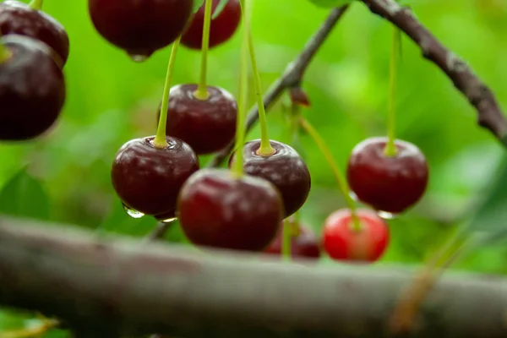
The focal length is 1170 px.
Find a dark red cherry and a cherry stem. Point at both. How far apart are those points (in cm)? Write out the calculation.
Dark red cherry: pixel (229, 210), depth: about 21.5 cm
Cherry stem: pixel (392, 96), depth: about 31.1 cm
Difference across the image: about 4.9 cm
Depth difference = 31.1 - 21.5 = 9.6 cm
Distance = sqrt(difference across the image^2 + depth difference^2) = sqrt(4.9^2 + 9.6^2) = 10.8 cm
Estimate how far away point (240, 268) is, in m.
0.172
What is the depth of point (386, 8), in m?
0.258
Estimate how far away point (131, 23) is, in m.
0.228
